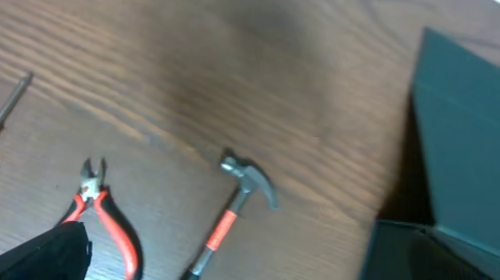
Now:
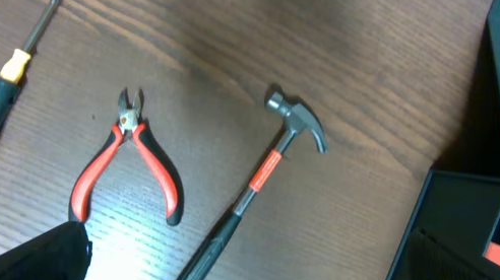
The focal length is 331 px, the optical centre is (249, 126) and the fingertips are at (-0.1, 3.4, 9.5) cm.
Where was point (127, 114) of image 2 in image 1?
[89, 182]
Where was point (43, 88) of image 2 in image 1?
[7, 161]
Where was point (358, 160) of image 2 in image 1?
[307, 214]
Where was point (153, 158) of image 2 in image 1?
[114, 224]
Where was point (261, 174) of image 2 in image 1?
[217, 234]
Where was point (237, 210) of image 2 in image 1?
[195, 270]
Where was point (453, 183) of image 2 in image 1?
[393, 231]
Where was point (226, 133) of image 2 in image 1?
[183, 195]
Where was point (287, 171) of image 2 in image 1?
[242, 229]
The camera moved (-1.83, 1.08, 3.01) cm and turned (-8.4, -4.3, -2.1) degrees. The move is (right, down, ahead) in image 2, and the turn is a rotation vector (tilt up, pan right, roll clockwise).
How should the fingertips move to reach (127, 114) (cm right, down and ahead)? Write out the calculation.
In image 1: (89, 182)
Lens distortion: small, but the point shifts too little to triangulate reliably
Depth ≈ 25.1 cm
Right of the camera = (x - centre x) × depth / focal length = (127 - 249) × 25.1 / 331 = -9.3 cm
Down from the camera = (y - centre y) × depth / focal length = (114 - 126) × 25.1 / 331 = -0.9 cm
From the fingertips = (right, down, depth) - fingertips = (-9.3, -0.9, 25.1) - (-0.1, 3.4, 9.5) = (-9.2, -4.3, 15.6) cm
Would closing now pinch that exact spot? no
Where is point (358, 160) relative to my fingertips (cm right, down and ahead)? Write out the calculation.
In image 1: (307, 214)
Lens distortion: small
Corrected for the turn = (307, 214) rotated by (8.4, 4.3, 2.1) degrees = (329, 167)
Shift in x = 329 - 358 = -29 px
Pixels from centre = 329 - 249 = 80 px
Depth = (focal length × move right - pixels from centre × move ahead) / shift = (331 × (-1.83) - 80 × 3.01) / (-29) = (-605.73 - 240.8) / (-29) = -846.53 / (-29) = 29.2 cm
Right of the camera = (x - centre x) × depth / focal length = (358 - 249) × 29.2 / 331 = 9.6 cm
Down from the camera = (y - centre y) × depth / focal length = (160 - 126) × 29.2 / 331 = 3.0 cm
From the fingertips = (right, down, depth) - fingertips = (9.6, 3.0, 29.2) - (-0.1, 3.4, 9.5) = (9.7, -0.4, 19.7) cm
Would closing now pinch that exact spot? no
